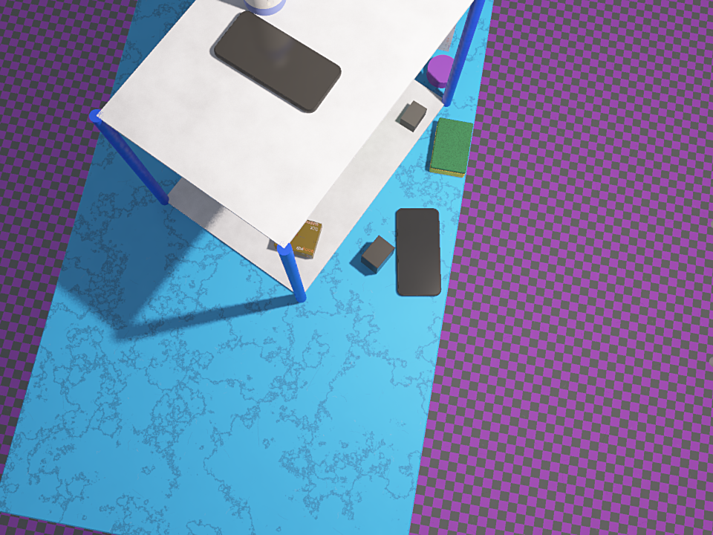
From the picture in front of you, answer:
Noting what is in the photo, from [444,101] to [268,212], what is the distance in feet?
1.62

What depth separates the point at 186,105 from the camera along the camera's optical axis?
0.83 meters

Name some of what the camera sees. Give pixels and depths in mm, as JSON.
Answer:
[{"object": "cylinder", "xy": [439, 70], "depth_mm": 1179}, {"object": "phone", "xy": [278, 62], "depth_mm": 837}]

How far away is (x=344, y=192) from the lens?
1.15 metres

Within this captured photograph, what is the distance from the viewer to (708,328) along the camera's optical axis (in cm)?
185.1

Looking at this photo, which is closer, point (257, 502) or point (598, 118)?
point (257, 502)

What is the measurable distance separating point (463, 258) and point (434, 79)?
78.0 cm

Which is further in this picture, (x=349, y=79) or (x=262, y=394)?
(x=262, y=394)

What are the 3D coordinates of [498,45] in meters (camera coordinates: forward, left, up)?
(2.022, -0.413, 0.644)

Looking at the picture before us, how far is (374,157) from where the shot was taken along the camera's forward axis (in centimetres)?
115.9

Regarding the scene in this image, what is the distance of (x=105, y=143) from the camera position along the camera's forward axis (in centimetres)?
116.2

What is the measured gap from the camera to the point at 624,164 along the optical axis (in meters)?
1.95

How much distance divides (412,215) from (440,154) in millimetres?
112

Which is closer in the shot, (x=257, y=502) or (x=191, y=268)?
(x=257, y=502)

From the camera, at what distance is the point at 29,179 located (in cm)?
190.9

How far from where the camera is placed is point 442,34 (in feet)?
2.81

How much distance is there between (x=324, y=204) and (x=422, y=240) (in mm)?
169

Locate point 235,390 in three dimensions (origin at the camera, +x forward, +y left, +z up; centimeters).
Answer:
(107.8, 18.7, -19.0)
